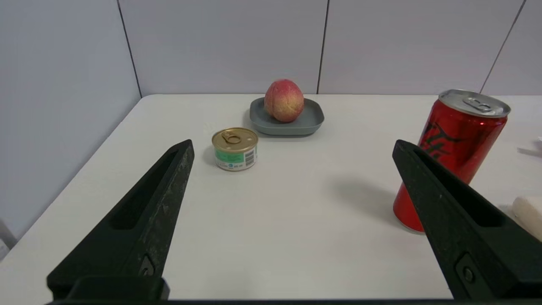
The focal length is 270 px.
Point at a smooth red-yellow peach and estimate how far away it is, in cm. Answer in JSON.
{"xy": [284, 101], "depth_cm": 47.0}
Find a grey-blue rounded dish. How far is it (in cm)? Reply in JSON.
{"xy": [311, 123], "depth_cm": 49.8}
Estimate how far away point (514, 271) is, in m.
0.062
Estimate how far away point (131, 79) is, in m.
0.574
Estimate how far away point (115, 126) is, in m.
0.505
